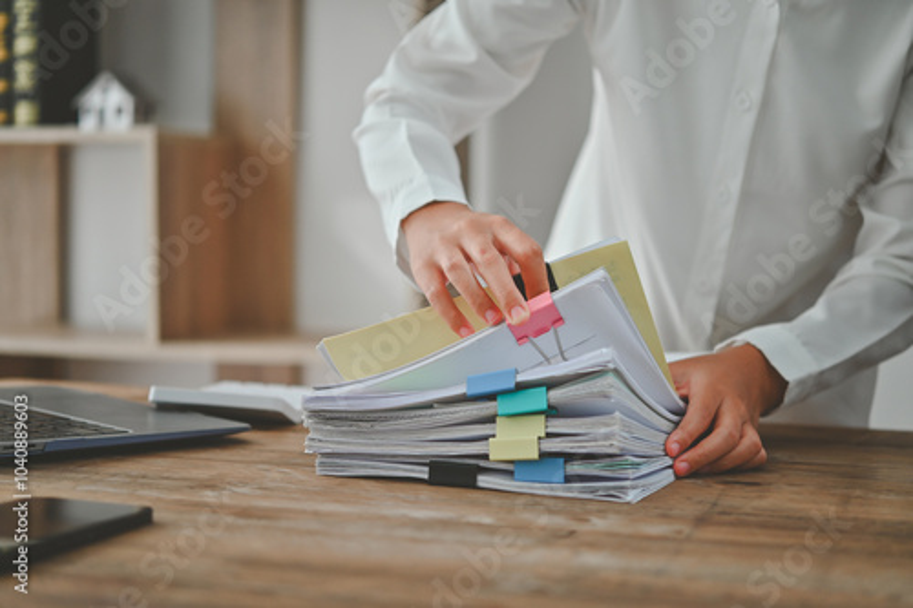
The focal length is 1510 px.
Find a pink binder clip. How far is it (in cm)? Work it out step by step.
Pixel: (539, 324)
Endpoints: (534, 345), (548, 293)
Apparent span = √((548 − 534)² + (345 − 293)²) = 54 px
Actual span ≈ 4.0 cm
Depth = focal length × actual span / apparent span = 1510 × 4.0 / 54 = 111.9 cm
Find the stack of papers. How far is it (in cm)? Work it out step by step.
Pixel: (515, 420)
Endpoints: (307, 439), (672, 391)
Apparent span = √((672 − 307)² + (439 − 391)²) = 368 px
Actual span ≈ 26.7 cm
Depth = focal length × actual span / apparent span = 1510 × 26.7 / 368 = 109.6 cm
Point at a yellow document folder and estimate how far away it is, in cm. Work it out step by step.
Pixel: (439, 336)
Endpoints: (325, 355), (640, 282)
Apparent span = √((640 − 325)² + (355 − 282)²) = 323 px
Actual span ≈ 24.5 cm
Depth = focal length × actual span / apparent span = 1510 × 24.5 / 323 = 114.5 cm
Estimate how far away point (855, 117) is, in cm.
149.2
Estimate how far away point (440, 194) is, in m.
1.342
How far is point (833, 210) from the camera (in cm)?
154.5
